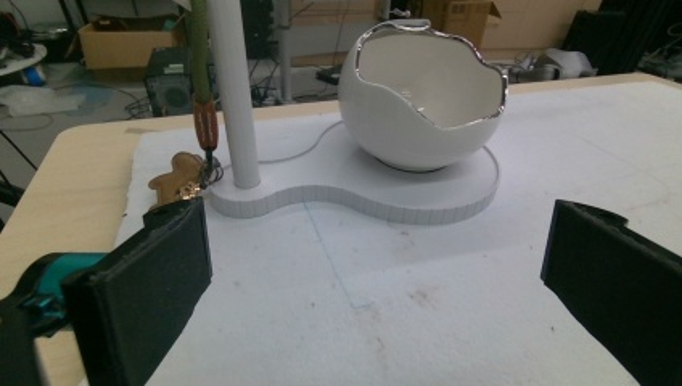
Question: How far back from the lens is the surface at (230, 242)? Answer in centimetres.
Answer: Approx. 24.3 cm

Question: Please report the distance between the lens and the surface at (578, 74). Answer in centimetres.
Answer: Approx. 211.4 cm

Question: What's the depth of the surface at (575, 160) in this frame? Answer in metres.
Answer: Approx. 0.361 m

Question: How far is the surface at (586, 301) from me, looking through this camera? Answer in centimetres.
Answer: Approx. 7.9 cm

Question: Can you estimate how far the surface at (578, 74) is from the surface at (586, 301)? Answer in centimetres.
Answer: Approx. 257.5 cm

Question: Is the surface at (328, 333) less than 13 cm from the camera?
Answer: No

